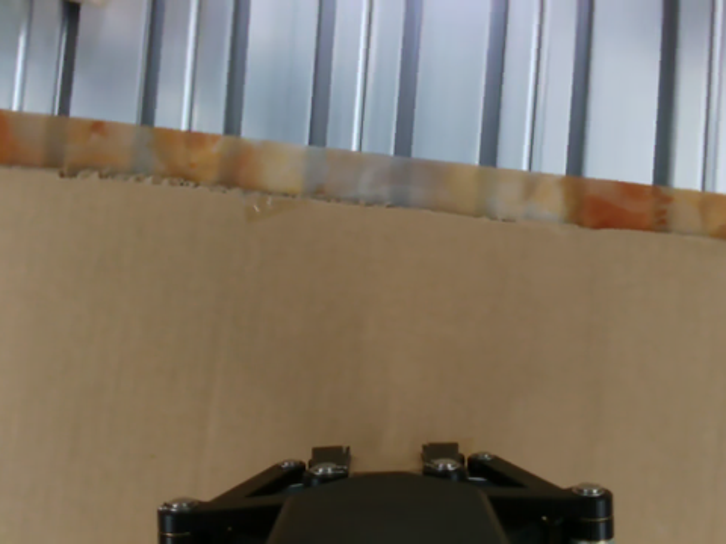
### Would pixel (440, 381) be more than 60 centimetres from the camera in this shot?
nope

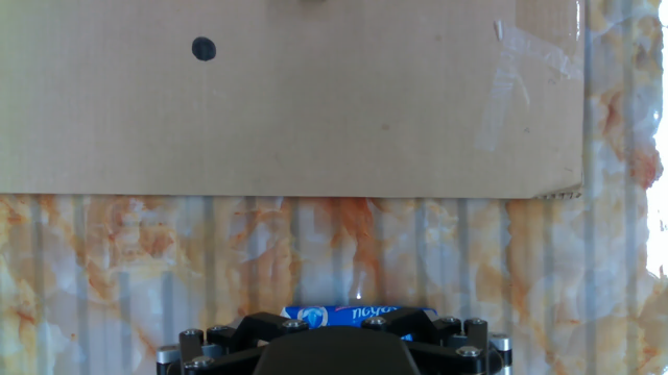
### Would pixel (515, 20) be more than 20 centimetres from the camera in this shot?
yep

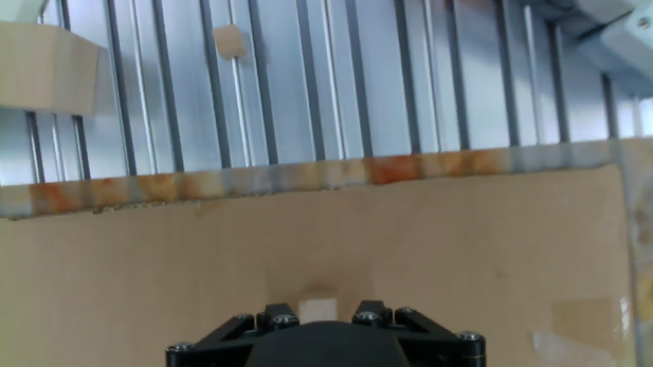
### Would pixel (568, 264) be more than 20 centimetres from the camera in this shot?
yep

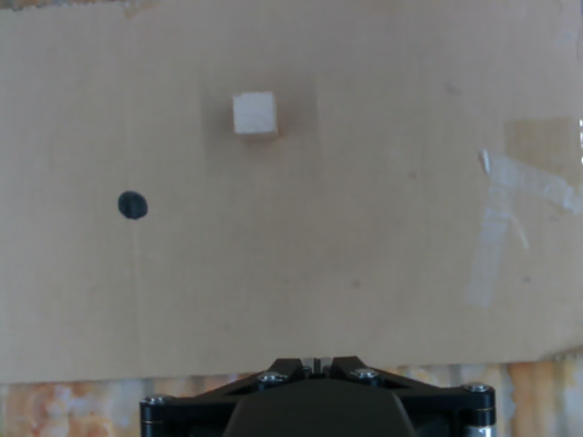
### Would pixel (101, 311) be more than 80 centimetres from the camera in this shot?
nope

